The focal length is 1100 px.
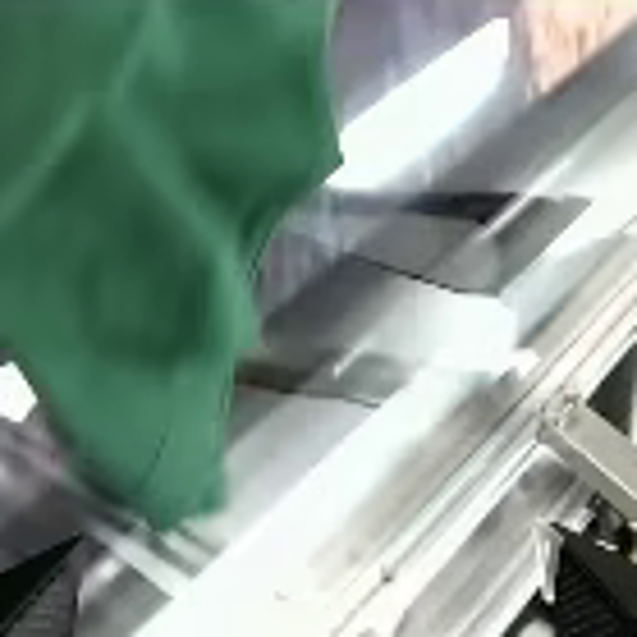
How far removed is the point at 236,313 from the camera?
0.311m

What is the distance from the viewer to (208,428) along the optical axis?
1.124 feet

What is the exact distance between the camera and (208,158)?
1.002 ft

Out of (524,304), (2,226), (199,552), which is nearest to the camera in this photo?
(2,226)

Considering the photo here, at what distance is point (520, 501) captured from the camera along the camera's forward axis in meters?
0.631

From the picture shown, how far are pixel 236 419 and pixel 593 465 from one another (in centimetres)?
22.7

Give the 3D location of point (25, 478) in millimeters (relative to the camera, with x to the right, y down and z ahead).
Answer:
(-87, 47, 321)

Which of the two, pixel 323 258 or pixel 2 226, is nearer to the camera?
pixel 2 226

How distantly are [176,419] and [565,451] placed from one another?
299mm

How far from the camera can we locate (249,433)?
0.419 metres

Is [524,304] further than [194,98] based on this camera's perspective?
Yes

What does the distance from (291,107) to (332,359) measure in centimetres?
14.5

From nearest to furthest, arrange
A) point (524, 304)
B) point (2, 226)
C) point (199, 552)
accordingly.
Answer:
point (2, 226) → point (199, 552) → point (524, 304)

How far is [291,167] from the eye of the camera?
328 mm

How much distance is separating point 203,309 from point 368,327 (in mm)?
166

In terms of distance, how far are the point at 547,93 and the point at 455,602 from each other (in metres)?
0.282

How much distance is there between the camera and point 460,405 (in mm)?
531

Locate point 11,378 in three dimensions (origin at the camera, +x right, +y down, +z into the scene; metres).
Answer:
(-0.085, 0.016, 0.303)

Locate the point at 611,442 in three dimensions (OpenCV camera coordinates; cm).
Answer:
(15.2, 6.4, 56.7)

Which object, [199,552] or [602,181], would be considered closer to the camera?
[199,552]

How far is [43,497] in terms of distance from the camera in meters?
0.328

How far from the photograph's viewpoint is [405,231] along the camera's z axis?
455mm

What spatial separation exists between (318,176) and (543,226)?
0.242 metres
